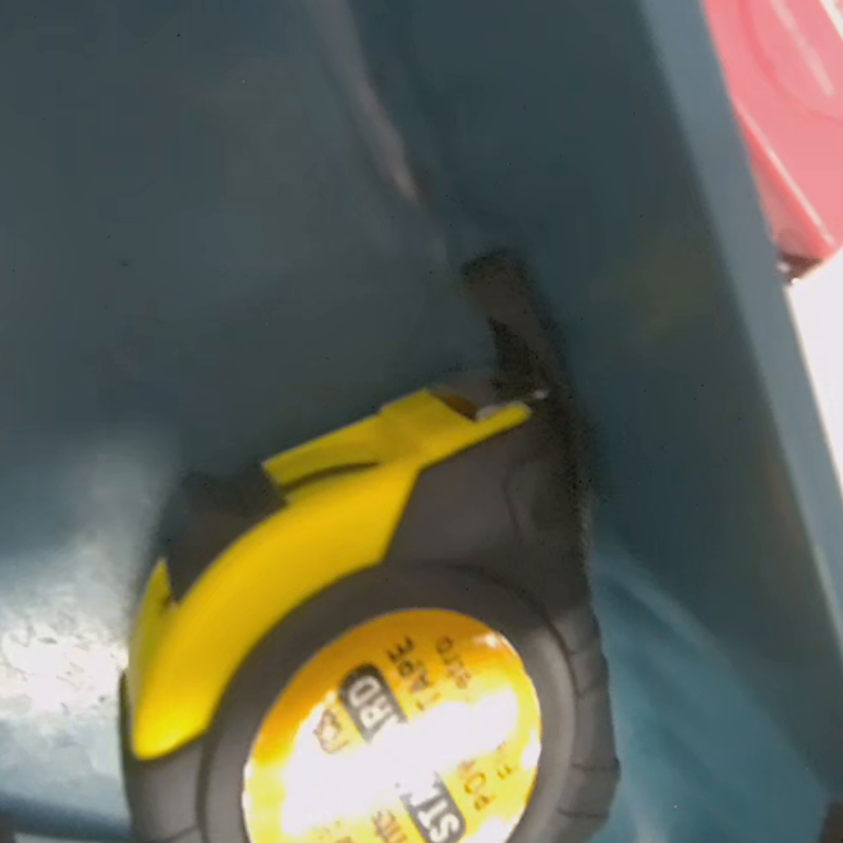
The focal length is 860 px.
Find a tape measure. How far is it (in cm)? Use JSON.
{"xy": [365, 681], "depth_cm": 12.0}
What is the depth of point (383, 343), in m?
0.143
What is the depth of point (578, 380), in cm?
13.0
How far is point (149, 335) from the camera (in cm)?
13.4
